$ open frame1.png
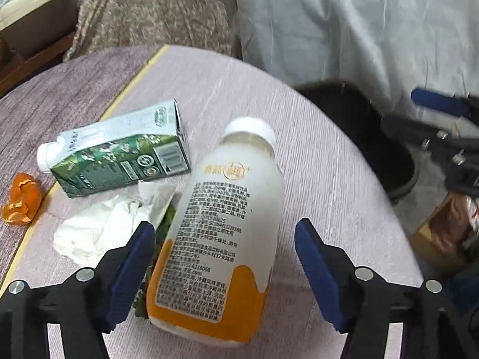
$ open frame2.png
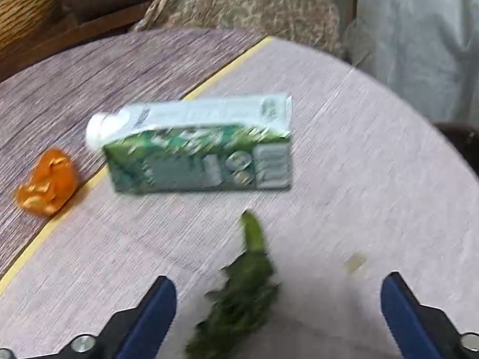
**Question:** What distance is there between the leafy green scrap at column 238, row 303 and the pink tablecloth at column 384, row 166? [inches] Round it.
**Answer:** about 5 inches

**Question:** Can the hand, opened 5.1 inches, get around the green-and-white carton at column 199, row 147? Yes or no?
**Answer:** yes

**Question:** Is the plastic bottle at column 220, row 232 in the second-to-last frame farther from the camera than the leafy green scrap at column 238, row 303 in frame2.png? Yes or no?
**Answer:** no

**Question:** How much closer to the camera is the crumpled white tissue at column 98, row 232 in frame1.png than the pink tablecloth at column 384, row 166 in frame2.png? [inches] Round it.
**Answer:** 2 inches

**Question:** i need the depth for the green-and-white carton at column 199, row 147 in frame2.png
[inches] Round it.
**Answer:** about 7 inches

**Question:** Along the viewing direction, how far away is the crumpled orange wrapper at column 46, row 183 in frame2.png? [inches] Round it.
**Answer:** about 7 inches

